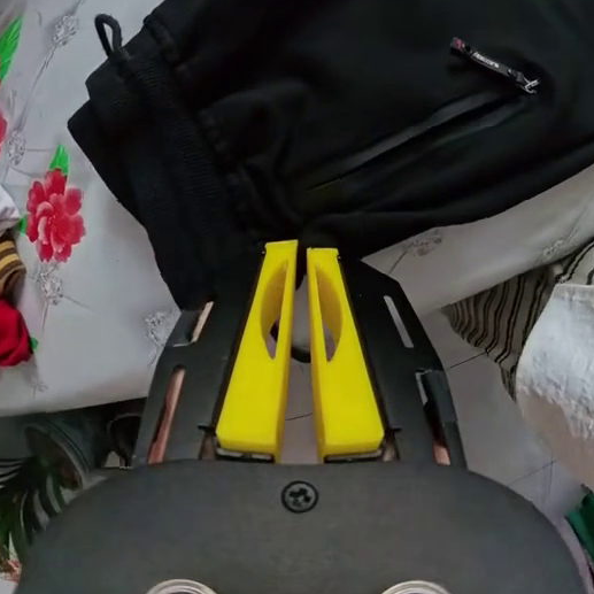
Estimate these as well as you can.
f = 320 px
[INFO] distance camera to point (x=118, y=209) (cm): 22.4
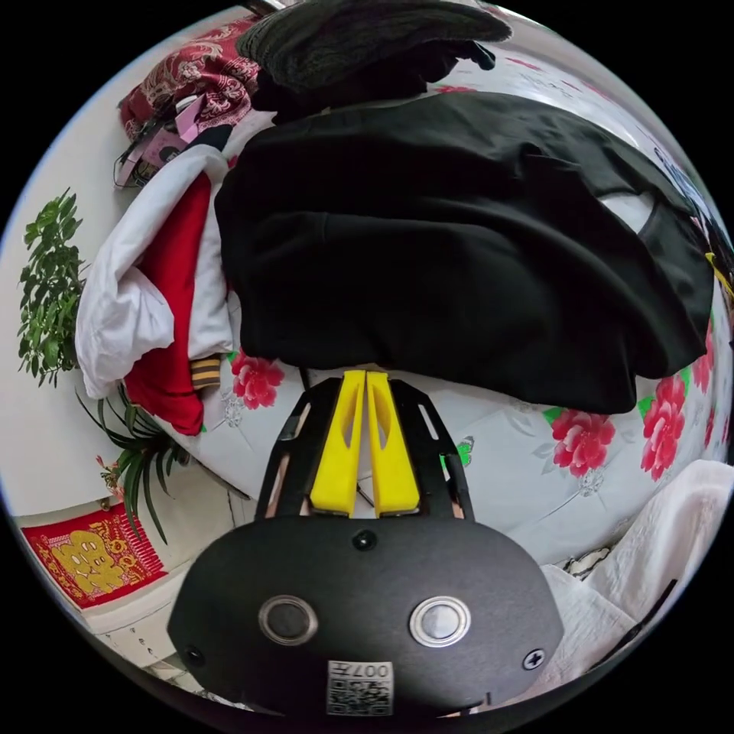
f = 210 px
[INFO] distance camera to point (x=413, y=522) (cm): 4.9
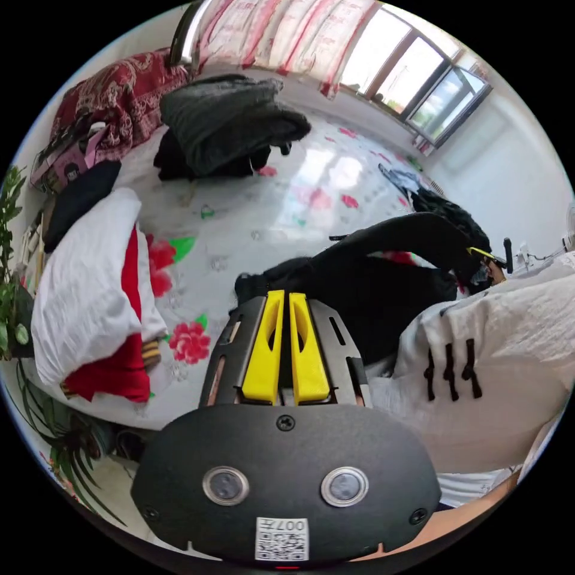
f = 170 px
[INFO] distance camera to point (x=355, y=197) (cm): 60.8
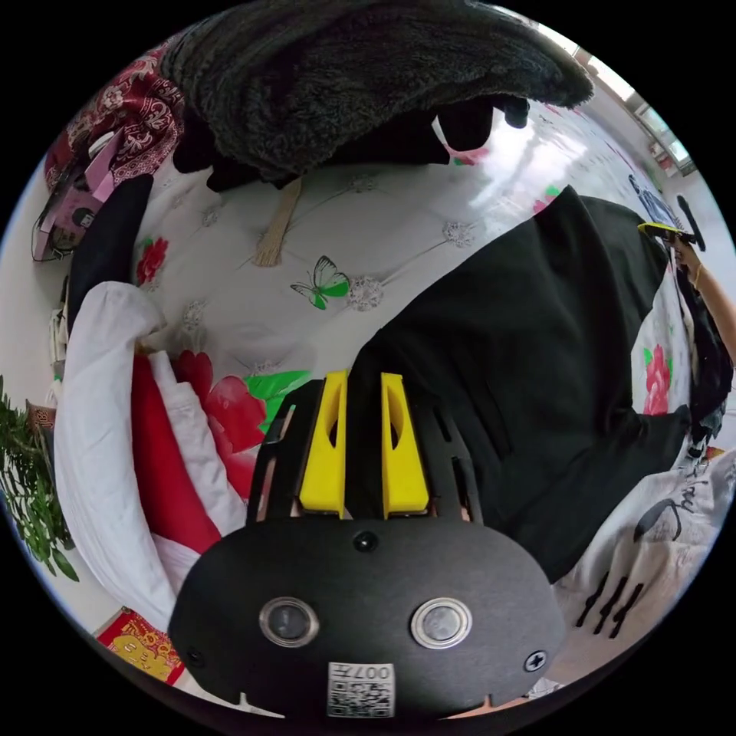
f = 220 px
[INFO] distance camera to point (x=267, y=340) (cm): 18.9
